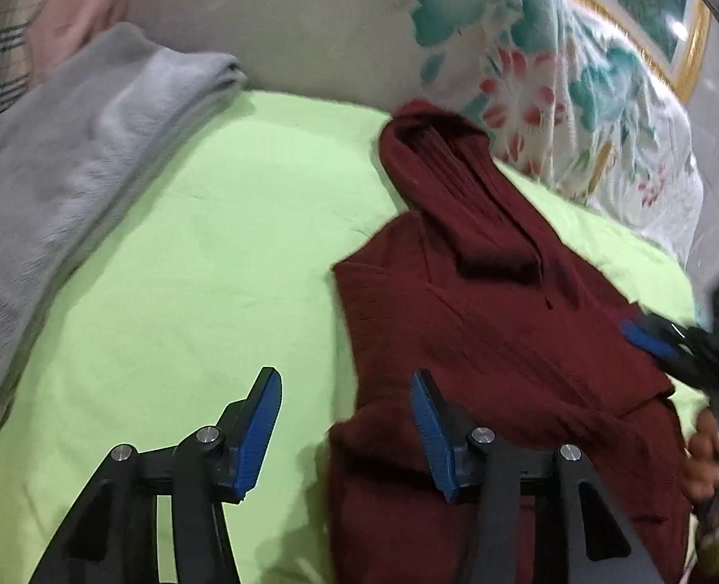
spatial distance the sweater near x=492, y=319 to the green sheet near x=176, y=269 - 25.5 centimetres
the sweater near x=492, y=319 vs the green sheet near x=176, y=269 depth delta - 5.2 centimetres
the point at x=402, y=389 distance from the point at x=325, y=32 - 41.5 centimetres
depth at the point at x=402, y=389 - 16.6 centimetres
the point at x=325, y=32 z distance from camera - 29.3 centimetres
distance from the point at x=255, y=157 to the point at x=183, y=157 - 7.7 centimetres
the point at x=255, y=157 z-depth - 27.6 centimetres
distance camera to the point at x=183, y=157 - 25.4 centimetres
